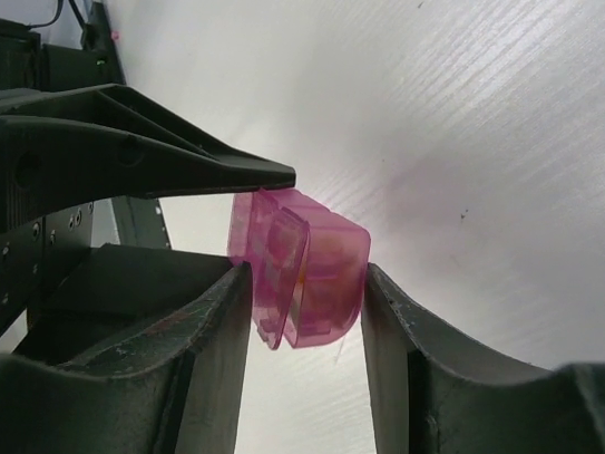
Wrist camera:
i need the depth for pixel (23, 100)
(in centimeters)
10.6
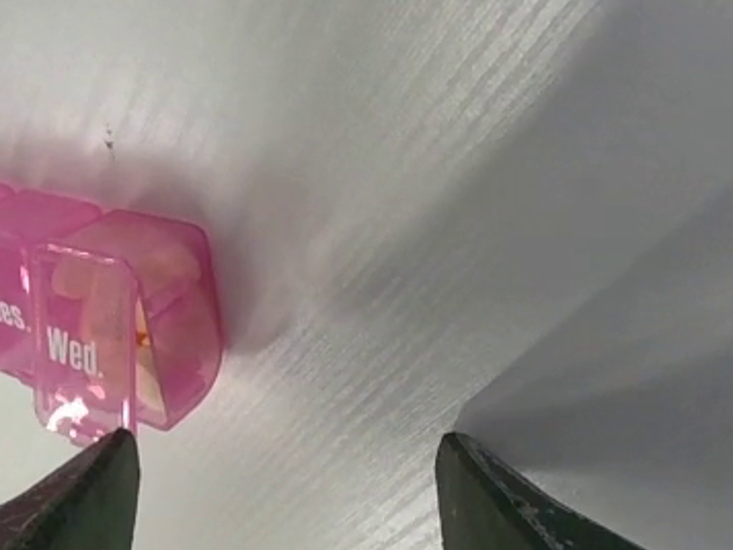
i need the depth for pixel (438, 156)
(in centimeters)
12.6
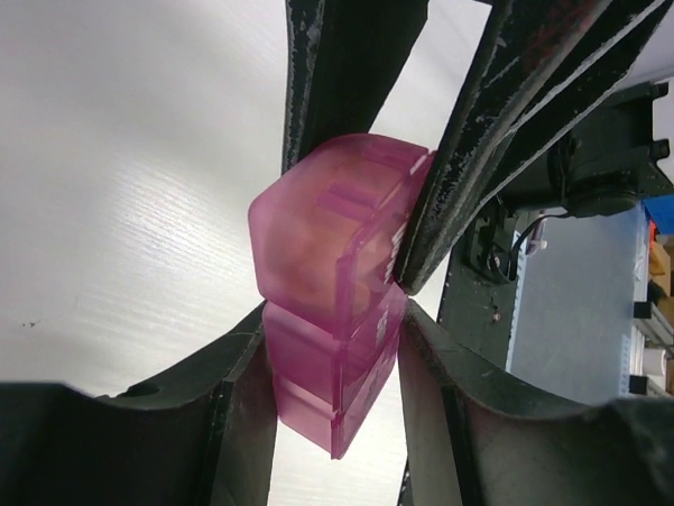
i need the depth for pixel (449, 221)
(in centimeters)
8.7
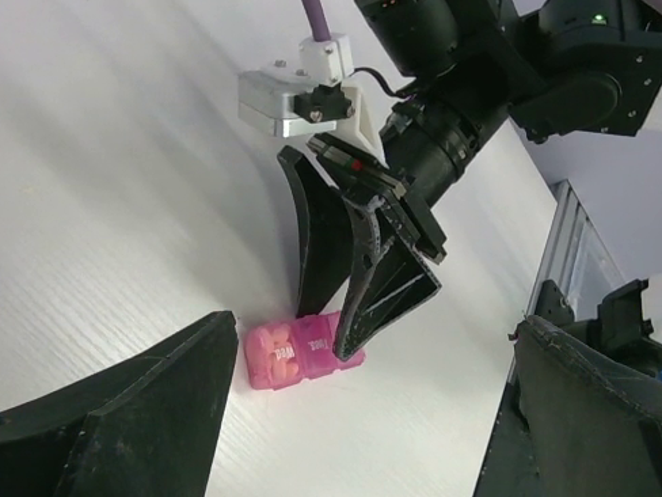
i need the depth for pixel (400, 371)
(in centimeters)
43.0
